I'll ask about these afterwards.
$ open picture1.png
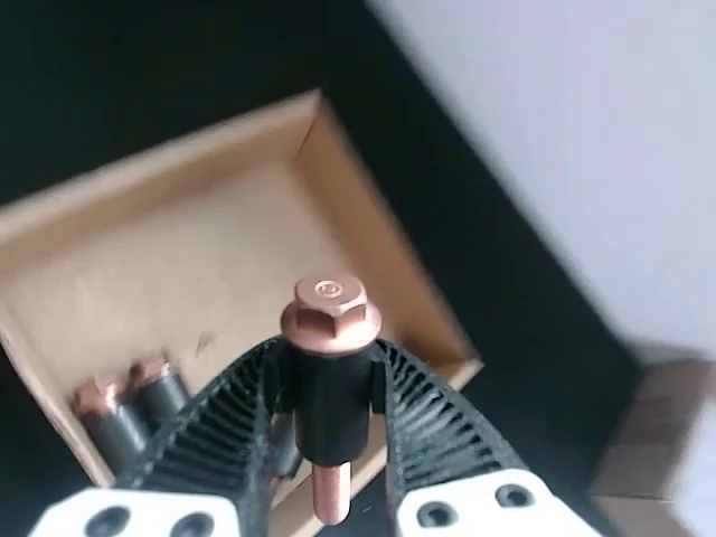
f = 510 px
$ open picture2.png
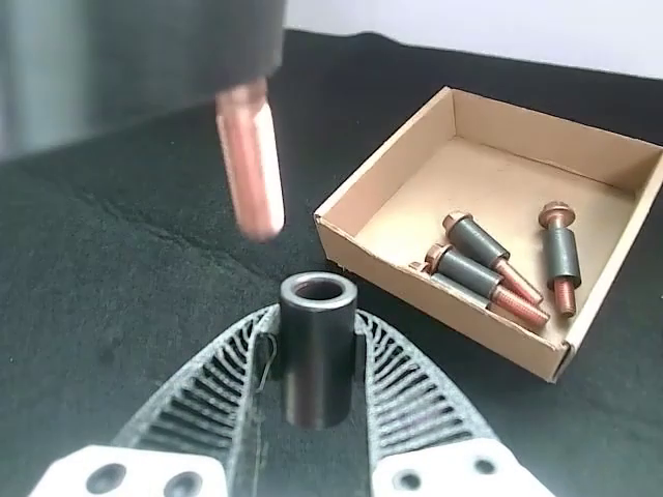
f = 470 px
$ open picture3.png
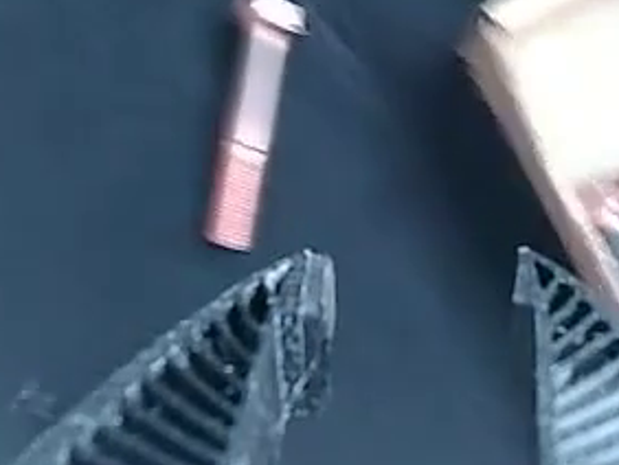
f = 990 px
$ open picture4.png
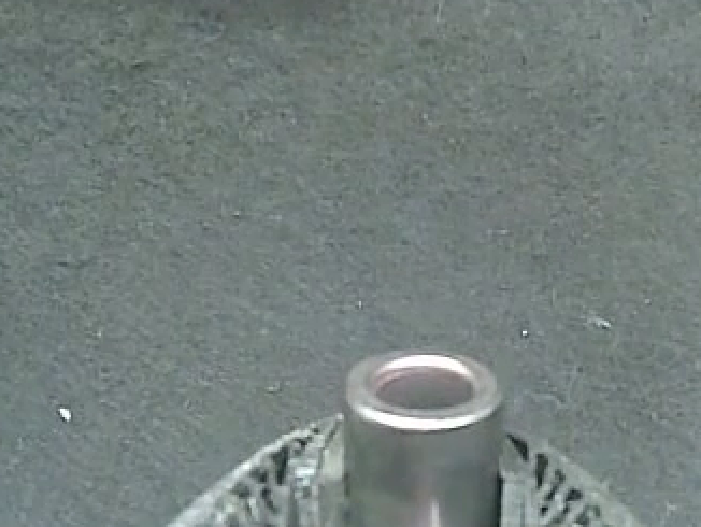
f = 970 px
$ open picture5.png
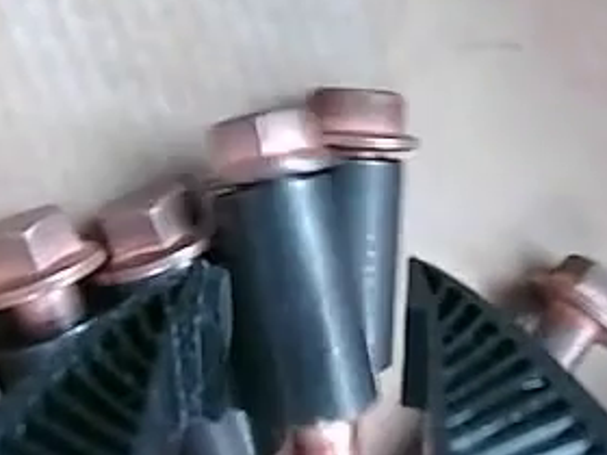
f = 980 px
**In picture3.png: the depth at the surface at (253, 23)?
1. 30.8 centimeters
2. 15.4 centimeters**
1. 30.8 centimeters

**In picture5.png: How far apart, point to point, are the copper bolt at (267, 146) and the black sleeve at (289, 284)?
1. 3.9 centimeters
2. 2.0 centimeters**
2. 2.0 centimeters

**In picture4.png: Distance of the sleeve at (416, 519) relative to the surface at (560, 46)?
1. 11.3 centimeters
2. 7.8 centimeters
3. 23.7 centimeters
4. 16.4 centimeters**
4. 16.4 centimeters

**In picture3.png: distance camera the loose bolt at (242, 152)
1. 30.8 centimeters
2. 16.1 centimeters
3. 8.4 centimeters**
1. 30.8 centimeters

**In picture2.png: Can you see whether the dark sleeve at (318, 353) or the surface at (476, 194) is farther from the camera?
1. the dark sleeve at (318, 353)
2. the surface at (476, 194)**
2. the surface at (476, 194)

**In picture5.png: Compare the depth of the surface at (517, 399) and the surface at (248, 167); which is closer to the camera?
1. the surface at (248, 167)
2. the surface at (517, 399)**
2. the surface at (517, 399)

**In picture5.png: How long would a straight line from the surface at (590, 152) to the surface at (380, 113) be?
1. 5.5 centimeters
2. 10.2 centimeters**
1. 5.5 centimeters

